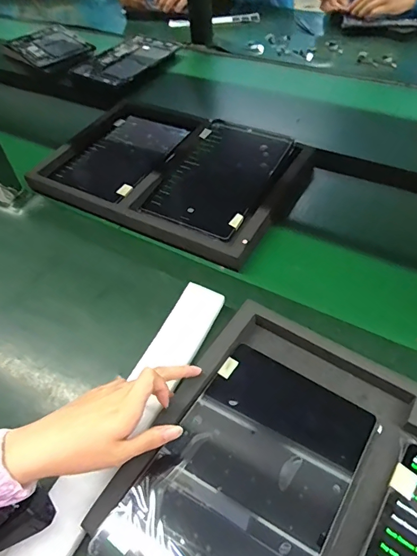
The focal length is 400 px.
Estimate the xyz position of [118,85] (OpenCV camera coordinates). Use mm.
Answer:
(-204, -438, 919)

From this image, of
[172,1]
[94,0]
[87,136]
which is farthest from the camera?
[94,0]

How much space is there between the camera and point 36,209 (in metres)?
0.642

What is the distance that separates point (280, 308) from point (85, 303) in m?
0.268

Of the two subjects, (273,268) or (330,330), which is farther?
(273,268)

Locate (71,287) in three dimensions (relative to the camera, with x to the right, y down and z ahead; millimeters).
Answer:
(-195, 13, 576)

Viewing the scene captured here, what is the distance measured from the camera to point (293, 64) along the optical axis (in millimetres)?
1005

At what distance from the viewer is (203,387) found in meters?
0.443

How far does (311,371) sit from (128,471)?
8.73 inches

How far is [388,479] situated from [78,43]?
1.155m

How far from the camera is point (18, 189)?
67.8 cm

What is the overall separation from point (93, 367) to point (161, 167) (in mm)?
377

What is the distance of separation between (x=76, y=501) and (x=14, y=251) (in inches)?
14.17

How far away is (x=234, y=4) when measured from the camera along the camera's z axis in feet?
4.027

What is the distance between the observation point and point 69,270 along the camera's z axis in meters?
0.591

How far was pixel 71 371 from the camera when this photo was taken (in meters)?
0.496

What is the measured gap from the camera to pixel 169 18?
3.791ft

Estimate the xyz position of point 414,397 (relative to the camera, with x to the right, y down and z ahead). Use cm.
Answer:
(21.3, 12.4, 41.9)

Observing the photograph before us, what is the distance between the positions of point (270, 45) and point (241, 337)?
87.0 cm

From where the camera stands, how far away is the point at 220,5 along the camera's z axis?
1.229 metres

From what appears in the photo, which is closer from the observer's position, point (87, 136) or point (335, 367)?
point (335, 367)

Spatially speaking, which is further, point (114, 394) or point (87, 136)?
point (87, 136)

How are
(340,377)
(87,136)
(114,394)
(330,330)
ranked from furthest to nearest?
(87,136) > (330,330) > (340,377) > (114,394)
